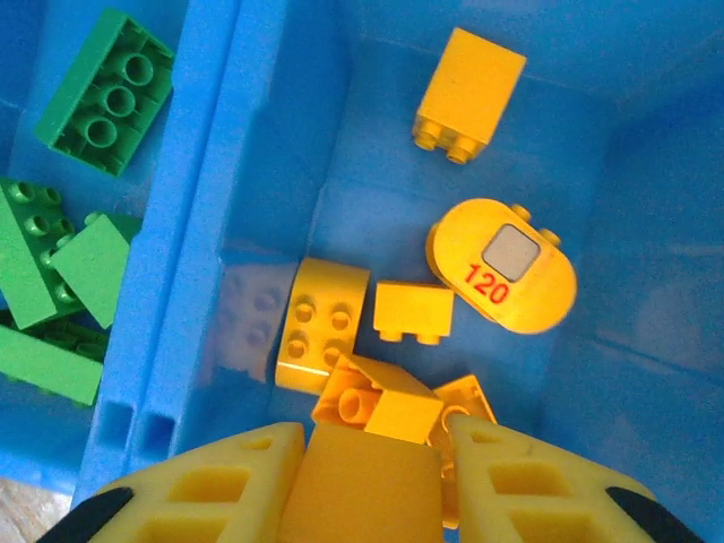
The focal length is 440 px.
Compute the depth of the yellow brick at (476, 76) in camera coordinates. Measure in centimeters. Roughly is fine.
Approx. 18cm.
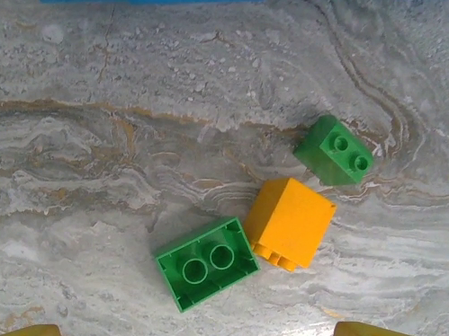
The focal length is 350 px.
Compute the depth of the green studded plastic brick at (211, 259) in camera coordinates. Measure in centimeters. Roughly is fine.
Approx. 18cm.
